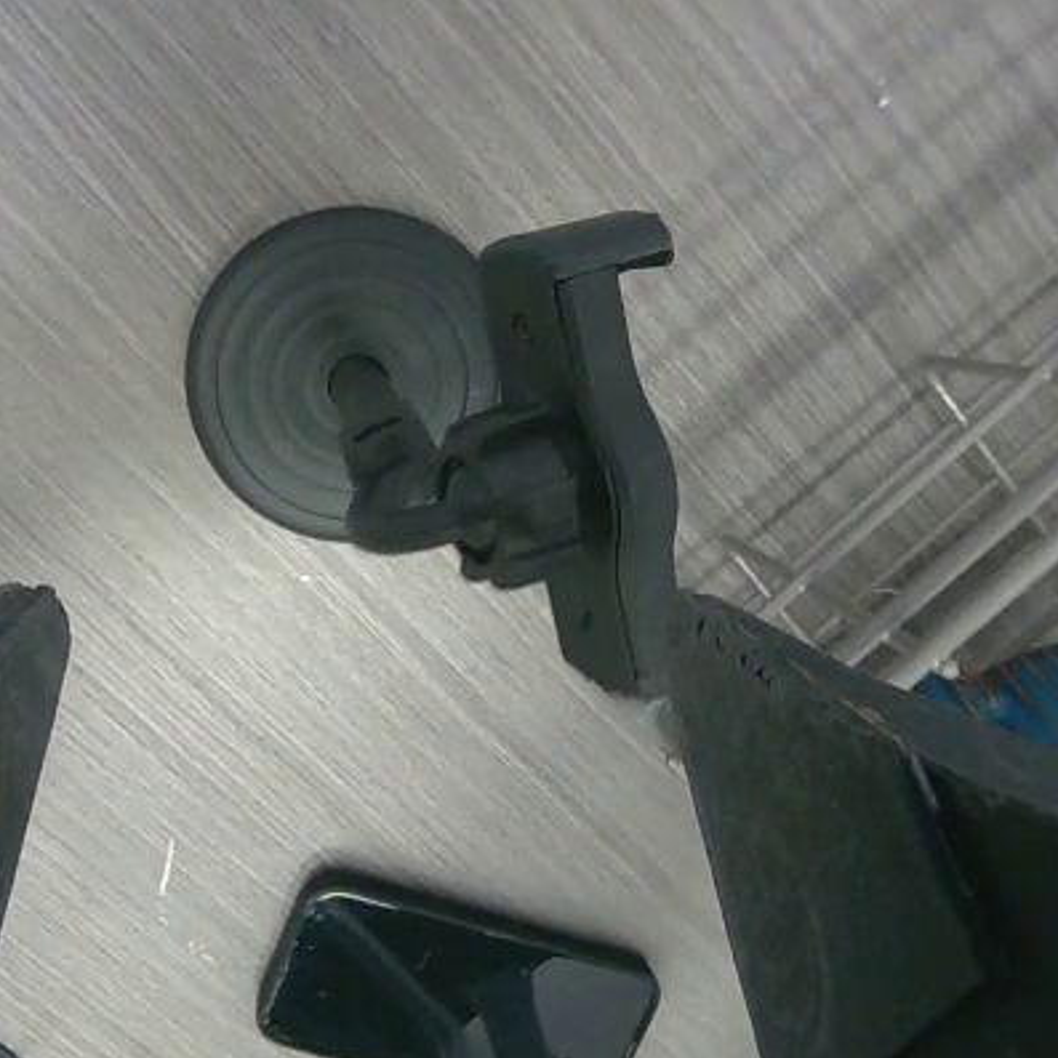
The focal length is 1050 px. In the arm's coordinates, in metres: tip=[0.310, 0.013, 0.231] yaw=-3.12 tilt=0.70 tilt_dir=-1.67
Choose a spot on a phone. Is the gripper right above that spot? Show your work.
Phone: at (419, 987)
Where the gripper would land: (303, 439)
Offset right in the image ≈ 0.042 m
Offset up in the image ≈ -0.214 m
Image right, in the arm's axes = (cos(yaw), sin(yaw)) = (cos(-3.12), sin(-3.12)) = (-1.000, -0.022)
Image up, in the arm's axes = (-sin(yaw), cos(yaw)) = (0.022, -1.000)
Move = offset right · image right + offset up · image up = 0.042 · (-1.000, -0.022) + (-0.214) · (0.022, -1.000) = (-0.047, 0.213) m
Target = tip + move = (0.310, 0.013) + (-0.047, 0.213) = (0.263, 0.226) m
Length of the move = √((-0.047)² + 0.213²) = 0.218 m
Lined up (within 0.02 m)? 0.218 ≥ 0.02, so no
